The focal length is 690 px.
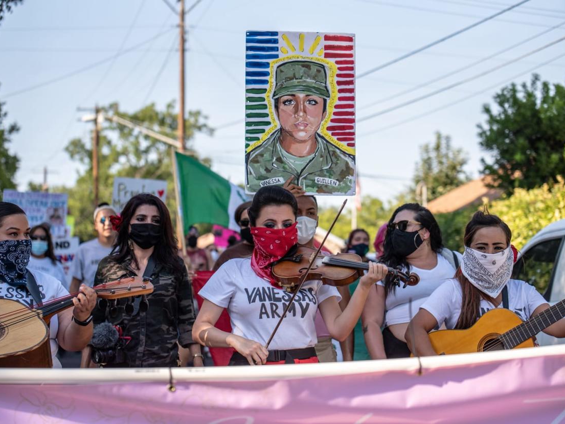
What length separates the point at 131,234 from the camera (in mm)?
4671

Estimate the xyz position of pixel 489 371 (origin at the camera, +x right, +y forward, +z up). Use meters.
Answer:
(0.78, 2.61, -0.60)

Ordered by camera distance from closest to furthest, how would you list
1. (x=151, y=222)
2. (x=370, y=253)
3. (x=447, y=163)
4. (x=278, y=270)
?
(x=278, y=270) → (x=151, y=222) → (x=370, y=253) → (x=447, y=163)

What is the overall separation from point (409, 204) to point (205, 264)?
7.78m

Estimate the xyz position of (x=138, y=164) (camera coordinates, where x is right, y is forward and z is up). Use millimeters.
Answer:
(-12359, 59433, 4032)

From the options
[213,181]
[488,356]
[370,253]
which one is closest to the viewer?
[488,356]

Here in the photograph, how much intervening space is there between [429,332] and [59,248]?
410 inches

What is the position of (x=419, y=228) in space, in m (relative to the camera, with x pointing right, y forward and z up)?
(0.92, 4.67, -0.11)

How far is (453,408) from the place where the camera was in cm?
259

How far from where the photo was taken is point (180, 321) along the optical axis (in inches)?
182

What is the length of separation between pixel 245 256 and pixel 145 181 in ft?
24.5

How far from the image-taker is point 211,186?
34.5 ft

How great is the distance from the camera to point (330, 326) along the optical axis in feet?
12.5

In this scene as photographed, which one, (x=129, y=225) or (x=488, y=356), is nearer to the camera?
(x=488, y=356)

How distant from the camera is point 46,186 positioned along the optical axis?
55524mm

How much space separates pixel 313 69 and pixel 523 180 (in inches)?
483

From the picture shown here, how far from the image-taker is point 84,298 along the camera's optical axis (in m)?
3.76

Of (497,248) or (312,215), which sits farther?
(312,215)

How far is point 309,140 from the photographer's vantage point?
200 inches

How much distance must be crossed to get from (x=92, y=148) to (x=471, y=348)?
6165 centimetres

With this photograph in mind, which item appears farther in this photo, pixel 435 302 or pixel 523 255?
pixel 523 255

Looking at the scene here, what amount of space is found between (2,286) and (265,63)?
239cm

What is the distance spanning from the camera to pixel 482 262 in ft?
13.5
